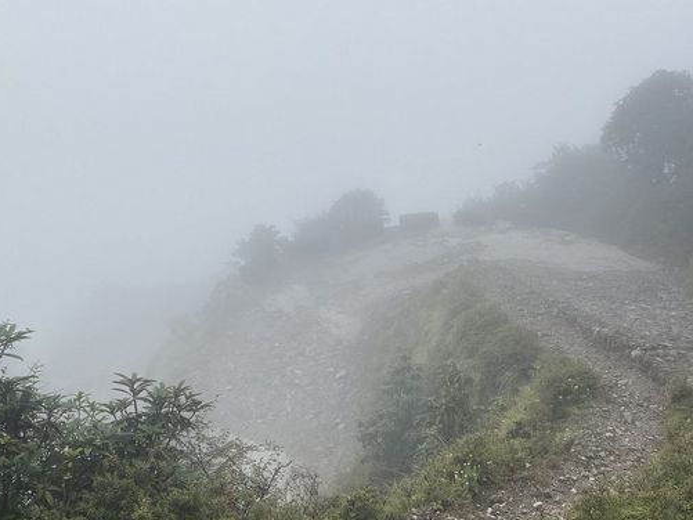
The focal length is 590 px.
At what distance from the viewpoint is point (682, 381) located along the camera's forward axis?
11580 millimetres

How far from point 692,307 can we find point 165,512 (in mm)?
21125

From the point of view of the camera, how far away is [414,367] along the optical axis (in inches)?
866

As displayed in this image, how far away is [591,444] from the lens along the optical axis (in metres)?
10.3

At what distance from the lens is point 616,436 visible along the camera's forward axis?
10423 mm

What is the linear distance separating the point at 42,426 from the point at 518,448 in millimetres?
7524

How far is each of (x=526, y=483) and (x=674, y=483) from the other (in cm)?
255

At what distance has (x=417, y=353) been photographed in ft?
91.9

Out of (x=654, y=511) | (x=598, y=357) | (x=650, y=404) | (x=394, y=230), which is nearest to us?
(x=654, y=511)

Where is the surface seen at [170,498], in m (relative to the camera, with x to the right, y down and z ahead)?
(-2.34, 3.23, 7.98)

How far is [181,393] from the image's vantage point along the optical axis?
998 centimetres

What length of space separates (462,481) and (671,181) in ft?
120

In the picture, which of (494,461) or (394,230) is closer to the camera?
(494,461)

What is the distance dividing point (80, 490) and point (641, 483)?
7870 millimetres

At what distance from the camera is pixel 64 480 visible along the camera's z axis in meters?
8.09

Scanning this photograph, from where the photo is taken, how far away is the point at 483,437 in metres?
10.6

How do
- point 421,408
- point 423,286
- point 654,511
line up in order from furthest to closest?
point 423,286 > point 421,408 > point 654,511

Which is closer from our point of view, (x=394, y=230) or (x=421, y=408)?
(x=421, y=408)

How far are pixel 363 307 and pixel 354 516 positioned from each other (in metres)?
33.8

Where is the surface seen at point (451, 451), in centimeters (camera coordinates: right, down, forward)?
(191, 348, 1023)

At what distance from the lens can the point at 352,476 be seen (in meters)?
19.0

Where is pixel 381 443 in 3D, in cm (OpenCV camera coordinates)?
(117, 610, 1899)

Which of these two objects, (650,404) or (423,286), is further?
(423,286)
